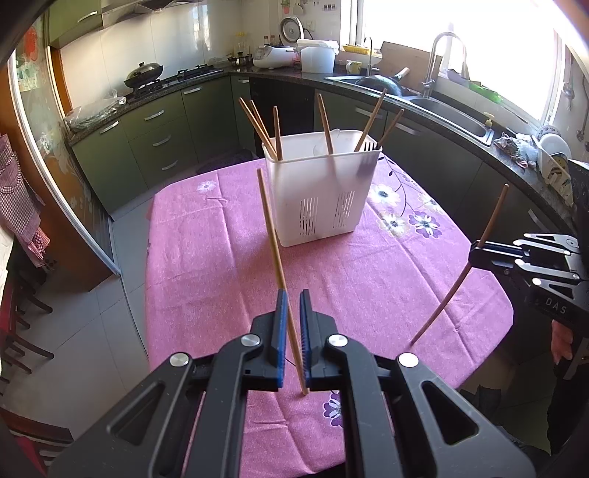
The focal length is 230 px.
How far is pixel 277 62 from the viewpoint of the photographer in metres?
1.119

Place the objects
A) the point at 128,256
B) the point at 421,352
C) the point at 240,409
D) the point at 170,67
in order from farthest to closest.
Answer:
the point at 170,67 > the point at 128,256 > the point at 421,352 > the point at 240,409

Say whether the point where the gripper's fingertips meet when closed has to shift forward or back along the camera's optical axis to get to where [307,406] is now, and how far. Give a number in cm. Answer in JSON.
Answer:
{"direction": "forward", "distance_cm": 8.0}

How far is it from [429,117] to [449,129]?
0.287 feet

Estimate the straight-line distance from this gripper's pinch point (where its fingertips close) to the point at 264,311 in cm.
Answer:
17.3

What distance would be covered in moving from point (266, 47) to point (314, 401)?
167.3 cm

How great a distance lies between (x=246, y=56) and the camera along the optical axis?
142.3 cm

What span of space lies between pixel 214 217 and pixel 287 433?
36.5 centimetres

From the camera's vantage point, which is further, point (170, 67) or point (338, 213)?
point (170, 67)

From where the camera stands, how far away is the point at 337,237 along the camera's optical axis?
1.209ft

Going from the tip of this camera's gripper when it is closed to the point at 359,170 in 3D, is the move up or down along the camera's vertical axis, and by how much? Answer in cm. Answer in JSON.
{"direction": "up", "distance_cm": 12.4}

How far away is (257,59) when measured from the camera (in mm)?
1128

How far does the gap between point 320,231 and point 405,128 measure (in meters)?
0.650

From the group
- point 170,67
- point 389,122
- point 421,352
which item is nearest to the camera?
point 421,352

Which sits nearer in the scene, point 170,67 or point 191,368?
point 191,368

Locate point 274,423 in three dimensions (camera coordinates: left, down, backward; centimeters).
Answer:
(2.1, 20.9, -19.7)

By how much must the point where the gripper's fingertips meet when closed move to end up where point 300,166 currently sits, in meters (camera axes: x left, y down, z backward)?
(-0.009, -0.117, -0.109)

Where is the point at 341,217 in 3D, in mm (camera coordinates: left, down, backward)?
(-74, -35, -332)

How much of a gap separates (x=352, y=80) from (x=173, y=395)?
1317 millimetres

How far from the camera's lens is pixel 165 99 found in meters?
1.144

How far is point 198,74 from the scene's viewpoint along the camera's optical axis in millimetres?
1293

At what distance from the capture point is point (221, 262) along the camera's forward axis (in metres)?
0.339

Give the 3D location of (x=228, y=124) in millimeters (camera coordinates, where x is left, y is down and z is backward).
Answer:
(521, -965, -1630)

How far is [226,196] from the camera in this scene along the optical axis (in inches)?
17.24

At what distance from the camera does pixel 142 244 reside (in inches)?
50.38

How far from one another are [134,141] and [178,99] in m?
0.425

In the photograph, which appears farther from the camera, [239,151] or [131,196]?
[239,151]
